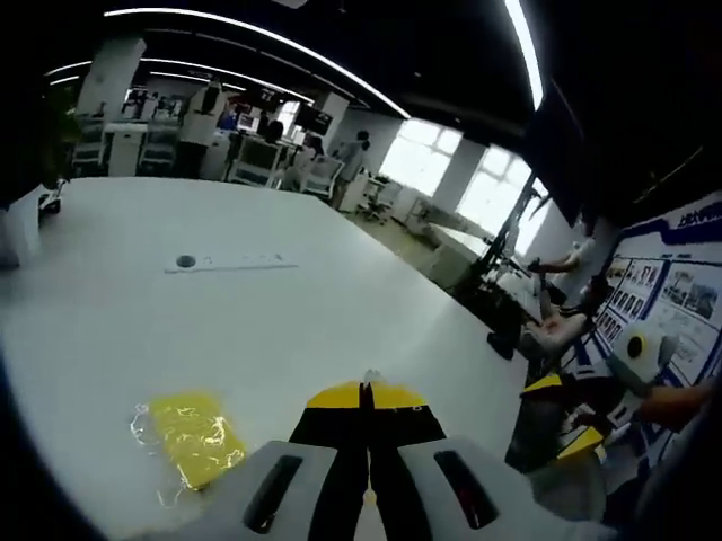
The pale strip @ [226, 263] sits 0.4 m from the camera.
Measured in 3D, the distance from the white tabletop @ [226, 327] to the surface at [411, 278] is 0.6 m.
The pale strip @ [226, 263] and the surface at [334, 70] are 5.6 m apart.
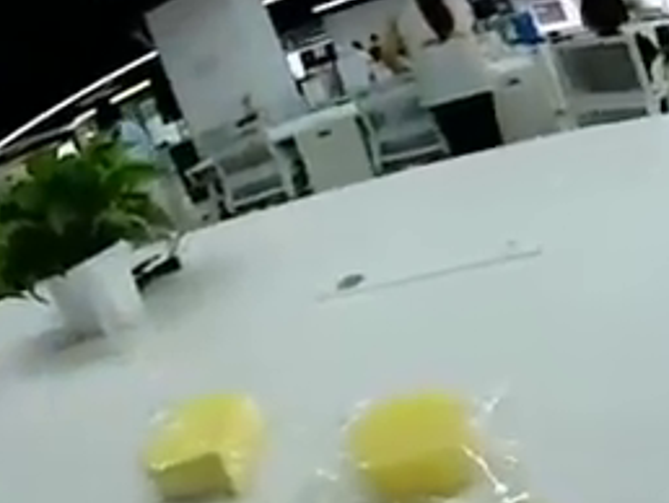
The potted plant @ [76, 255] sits 0.8 m from the camera.
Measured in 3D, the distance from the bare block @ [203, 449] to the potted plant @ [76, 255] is 0.6 m.
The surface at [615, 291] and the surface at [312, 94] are 5.8 m apart.
